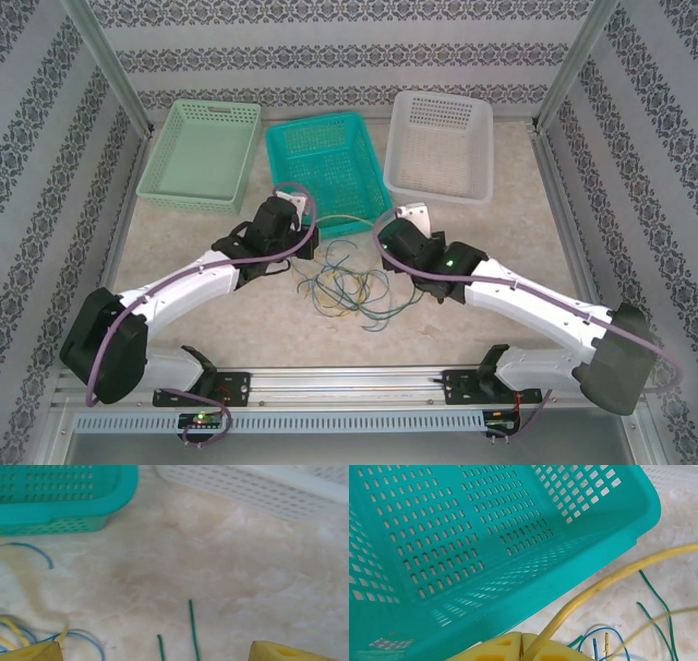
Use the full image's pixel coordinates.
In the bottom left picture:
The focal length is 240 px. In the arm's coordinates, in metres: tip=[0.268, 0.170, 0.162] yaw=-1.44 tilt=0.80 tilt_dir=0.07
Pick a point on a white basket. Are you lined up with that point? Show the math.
White basket: at (245, 482)
Where the gripper would land, going straight down: (144, 650)
Gap right in the picture ~ 0.097 m
Gap up in the picture ~ 0.158 m
Picture right, in the arm's axes = (cos(yaw), sin(yaw)) = (cos(-1.44), sin(-1.44)) = (0.130, -0.991)
Picture up, in the arm's axes = (-sin(yaw), cos(yaw)) = (0.991, 0.130)
Move = gap right * picture right + gap up * picture up = 0.097 * (0.130, -0.991) + 0.158 * (0.991, 0.130) = (0.169, -0.076) m
Goal = tip + move = (0.268, 0.170) + (0.169, -0.076) = (0.437, 0.094) m
Distance to move = sqrt(0.169**2 + (-0.076)**2) = 0.185 m
Lined up (within 0.02 m)? 0.185 >= 0.02, so no
